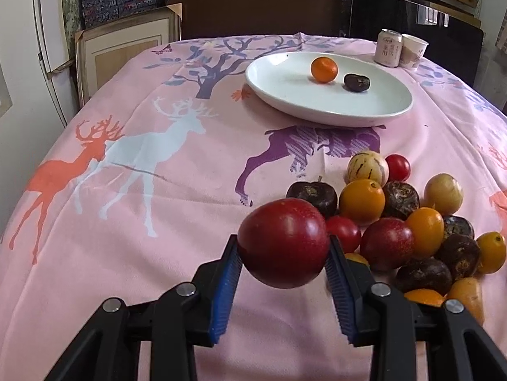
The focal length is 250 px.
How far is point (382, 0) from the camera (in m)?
0.975
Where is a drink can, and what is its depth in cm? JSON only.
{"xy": [388, 48], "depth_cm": 51.0}
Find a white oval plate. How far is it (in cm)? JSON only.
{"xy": [286, 89], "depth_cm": 36.9}
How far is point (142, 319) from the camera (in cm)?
6.3
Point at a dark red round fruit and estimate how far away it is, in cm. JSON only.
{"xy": [284, 242], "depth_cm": 9.6}
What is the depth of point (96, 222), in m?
0.174
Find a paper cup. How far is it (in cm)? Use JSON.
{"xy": [413, 50], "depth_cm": 50.3}
